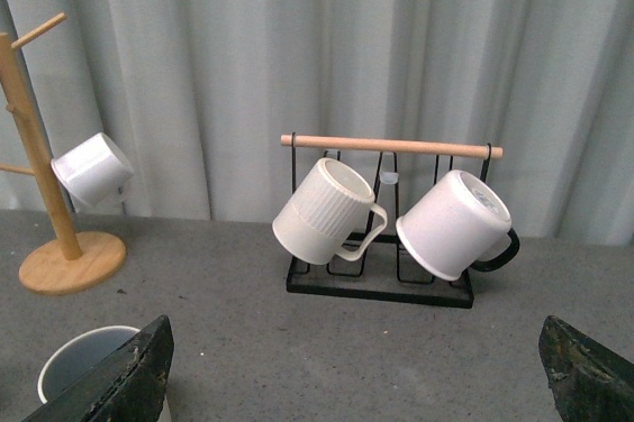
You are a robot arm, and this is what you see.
How far does the cup at (334, 200) sit from the gripper fingertips?
365 mm
